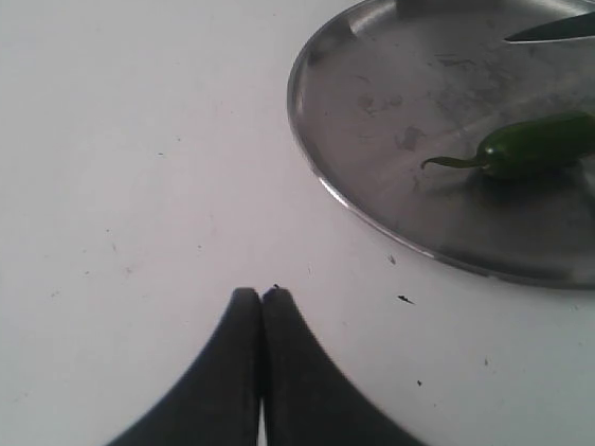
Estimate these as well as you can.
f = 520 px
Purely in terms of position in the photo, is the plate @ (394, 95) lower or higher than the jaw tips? Higher.
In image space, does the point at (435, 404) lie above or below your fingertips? Below.
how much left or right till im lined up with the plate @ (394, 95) Right 0.086 m.
